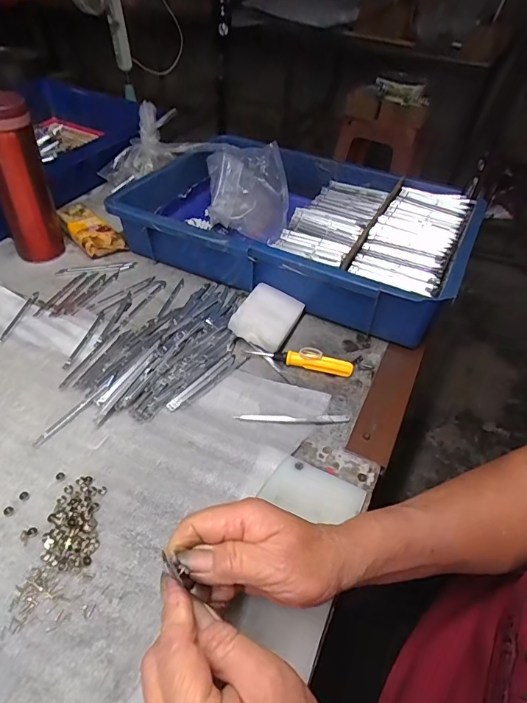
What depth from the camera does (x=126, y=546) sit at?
12.72 inches

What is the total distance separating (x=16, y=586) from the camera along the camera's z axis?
11.79 inches

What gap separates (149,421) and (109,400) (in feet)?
0.14

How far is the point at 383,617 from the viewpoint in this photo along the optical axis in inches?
15.19

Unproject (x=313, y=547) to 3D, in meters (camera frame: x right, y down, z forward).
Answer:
(0.029, 0.112, 0.251)

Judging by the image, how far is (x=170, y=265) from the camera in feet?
1.88

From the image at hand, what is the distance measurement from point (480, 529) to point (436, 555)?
0.120ft

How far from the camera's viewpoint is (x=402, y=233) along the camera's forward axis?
1.691ft

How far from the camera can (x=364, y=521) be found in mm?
286

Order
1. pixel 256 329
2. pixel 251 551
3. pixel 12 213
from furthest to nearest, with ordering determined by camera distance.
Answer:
pixel 12 213 → pixel 256 329 → pixel 251 551

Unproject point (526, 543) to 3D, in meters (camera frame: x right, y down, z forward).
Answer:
(0.178, 0.130, 0.296)

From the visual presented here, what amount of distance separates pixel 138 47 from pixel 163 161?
5.352 feet

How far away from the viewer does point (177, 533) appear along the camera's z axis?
0.821 ft

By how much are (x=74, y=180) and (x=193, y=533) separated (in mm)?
618

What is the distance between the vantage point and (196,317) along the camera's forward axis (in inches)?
19.44

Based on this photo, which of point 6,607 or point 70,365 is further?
point 70,365

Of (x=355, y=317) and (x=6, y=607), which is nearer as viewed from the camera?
(x=6, y=607)

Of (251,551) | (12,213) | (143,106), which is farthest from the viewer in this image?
(143,106)

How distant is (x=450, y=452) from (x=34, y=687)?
3.515 ft

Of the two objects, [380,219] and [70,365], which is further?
[380,219]

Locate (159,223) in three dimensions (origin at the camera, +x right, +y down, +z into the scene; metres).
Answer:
(-0.121, -0.149, 0.509)

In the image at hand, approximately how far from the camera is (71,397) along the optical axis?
41.1cm

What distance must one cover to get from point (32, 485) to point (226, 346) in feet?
0.72
